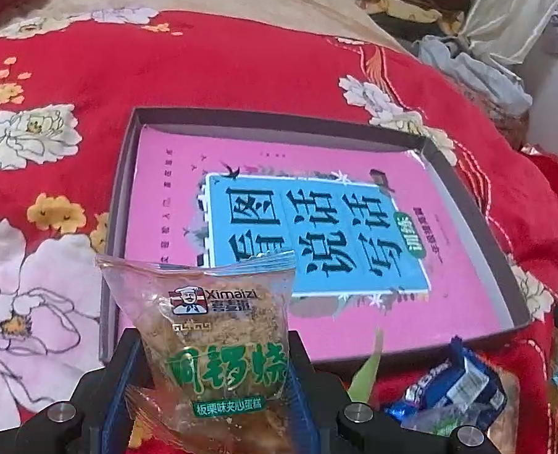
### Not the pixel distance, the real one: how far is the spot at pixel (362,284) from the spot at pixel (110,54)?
39.7 cm

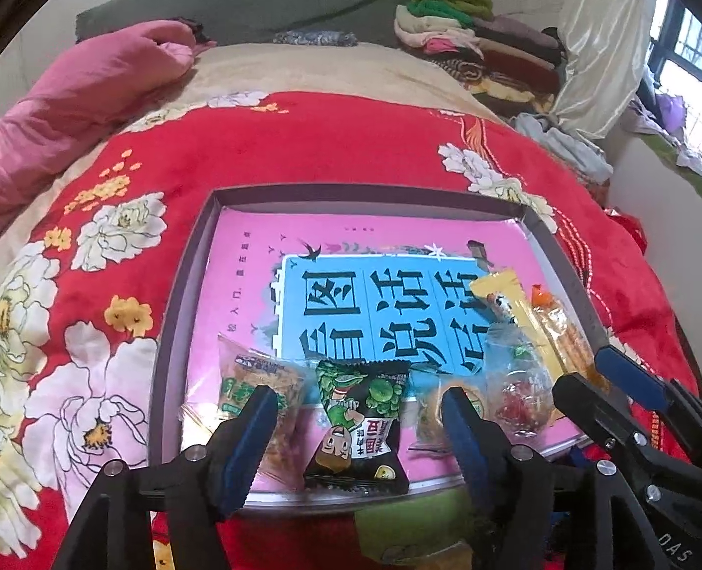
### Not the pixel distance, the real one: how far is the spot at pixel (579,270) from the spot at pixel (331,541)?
31.2 cm

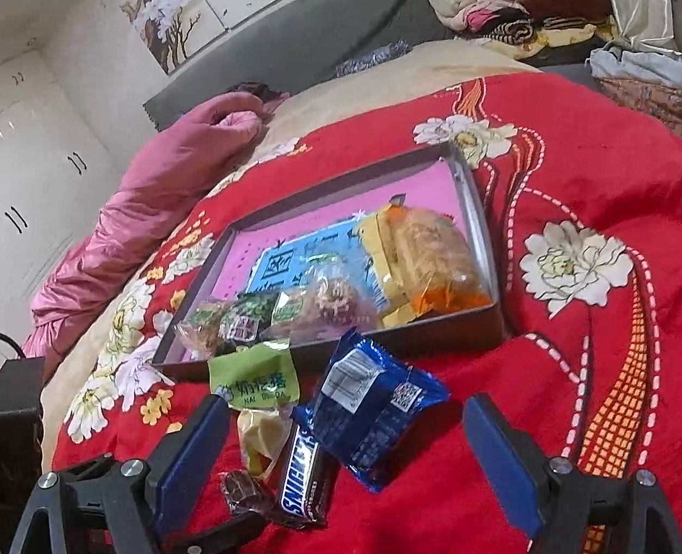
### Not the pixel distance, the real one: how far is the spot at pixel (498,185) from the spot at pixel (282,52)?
206.4 cm

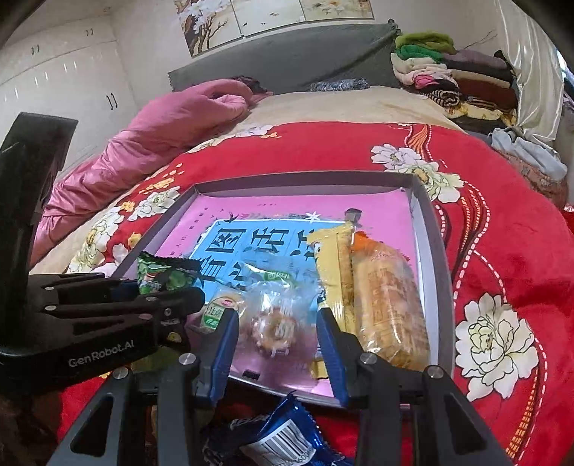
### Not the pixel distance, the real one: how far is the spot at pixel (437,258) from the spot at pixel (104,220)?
51.7 cm

